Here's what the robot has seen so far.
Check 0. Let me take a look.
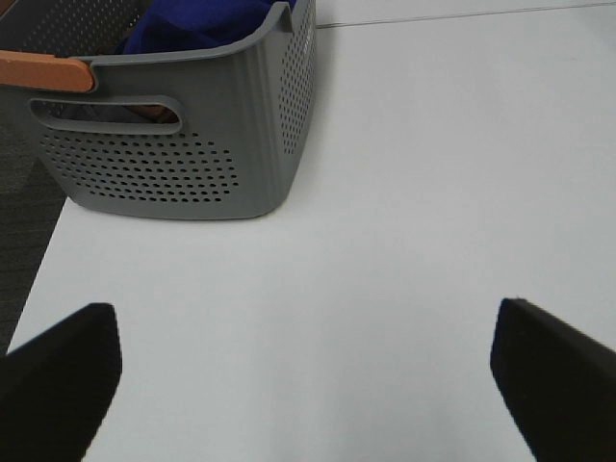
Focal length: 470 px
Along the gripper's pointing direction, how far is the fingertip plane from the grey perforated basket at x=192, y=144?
27.2 cm from the fingertips.
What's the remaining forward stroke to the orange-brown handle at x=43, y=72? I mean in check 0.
That'd be 23.9 cm.
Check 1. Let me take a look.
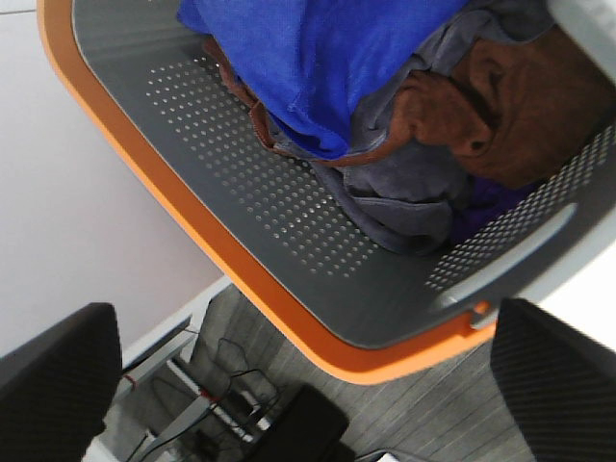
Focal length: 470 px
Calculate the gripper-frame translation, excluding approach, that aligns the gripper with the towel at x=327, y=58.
You'd go 2.0 cm right and 5.2 cm up.
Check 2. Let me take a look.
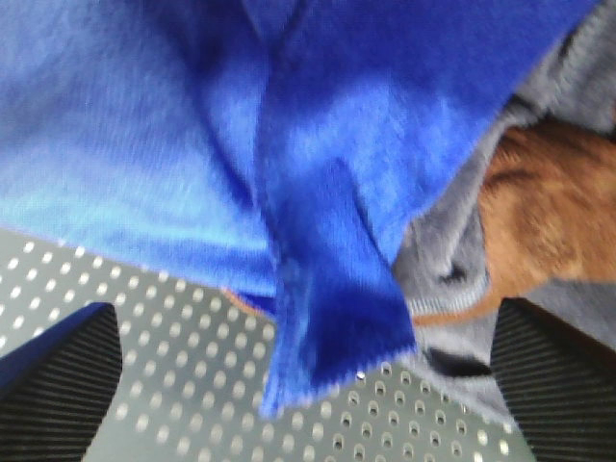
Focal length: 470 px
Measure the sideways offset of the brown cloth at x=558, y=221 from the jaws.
Something like 8.0 cm right.
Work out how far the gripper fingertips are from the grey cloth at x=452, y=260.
approx 7.5 cm
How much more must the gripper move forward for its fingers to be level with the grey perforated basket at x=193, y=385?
Approximately 7.5 cm.
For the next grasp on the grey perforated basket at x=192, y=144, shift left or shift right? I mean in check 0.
The grey perforated basket at x=192, y=144? left.
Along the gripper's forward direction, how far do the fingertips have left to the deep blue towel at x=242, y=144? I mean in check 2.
About 4.0 cm, forward only.
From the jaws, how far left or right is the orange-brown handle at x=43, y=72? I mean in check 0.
That's 17.5 cm left.
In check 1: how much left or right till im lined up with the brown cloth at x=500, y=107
13.5 cm right.
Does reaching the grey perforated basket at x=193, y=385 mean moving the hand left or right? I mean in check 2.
I'd say left.
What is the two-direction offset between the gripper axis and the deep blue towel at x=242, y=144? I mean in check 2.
1.9 cm left and 4.0 cm up, roughly.
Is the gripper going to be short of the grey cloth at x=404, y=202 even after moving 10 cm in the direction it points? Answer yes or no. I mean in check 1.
yes
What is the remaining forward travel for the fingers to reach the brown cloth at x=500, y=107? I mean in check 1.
Roughly 22.4 cm.
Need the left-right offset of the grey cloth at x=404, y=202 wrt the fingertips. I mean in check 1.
Around 8.1 cm right.
